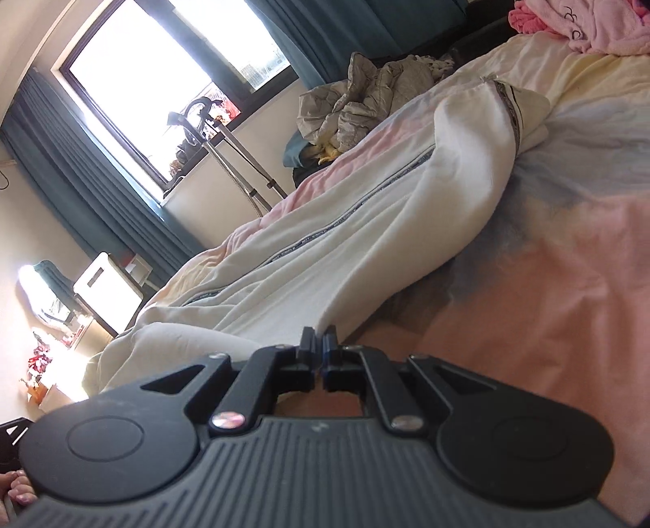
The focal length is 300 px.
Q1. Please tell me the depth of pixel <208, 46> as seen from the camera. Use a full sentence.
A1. In this image, the depth of pixel <208, 46> is roughly 1.410 meters.

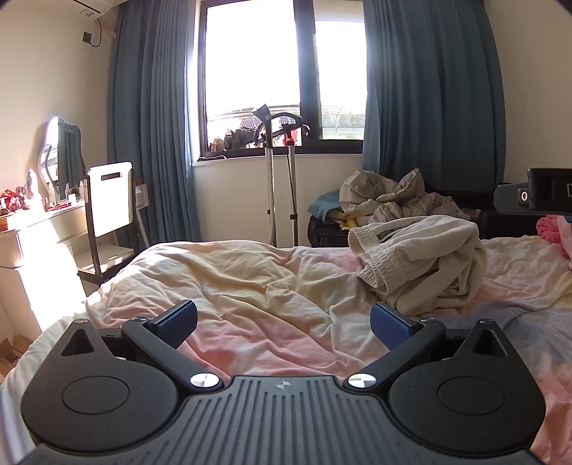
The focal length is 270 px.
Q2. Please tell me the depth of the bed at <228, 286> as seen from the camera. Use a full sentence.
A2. In this image, the depth of the bed at <228, 286> is roughly 0.490 meters.

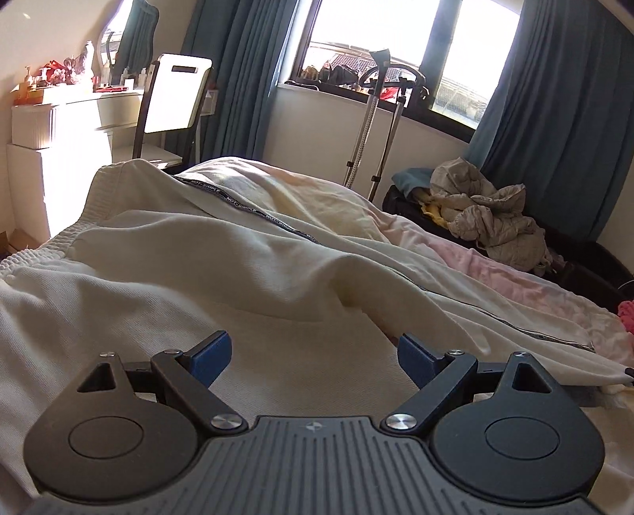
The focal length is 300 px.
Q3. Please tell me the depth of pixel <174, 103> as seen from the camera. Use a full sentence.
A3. In this image, the depth of pixel <174, 103> is roughly 1.014 meters.

